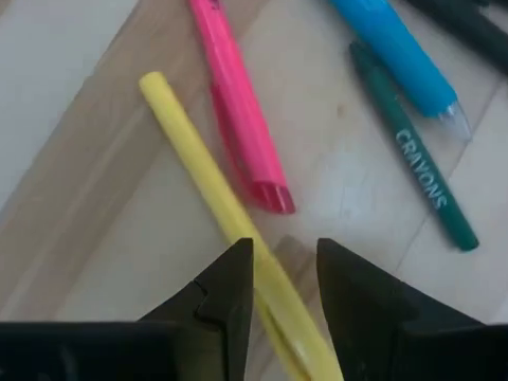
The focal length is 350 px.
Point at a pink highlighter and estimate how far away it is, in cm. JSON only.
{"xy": [235, 101], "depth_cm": 11.7}
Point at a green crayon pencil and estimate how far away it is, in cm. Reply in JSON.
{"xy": [421, 181], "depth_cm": 12.7}
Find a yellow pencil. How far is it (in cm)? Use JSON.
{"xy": [220, 201], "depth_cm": 11.9}
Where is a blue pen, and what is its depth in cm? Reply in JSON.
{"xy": [395, 48], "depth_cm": 12.0}
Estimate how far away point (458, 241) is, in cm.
12.7
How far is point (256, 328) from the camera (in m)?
0.124
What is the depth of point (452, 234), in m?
0.128
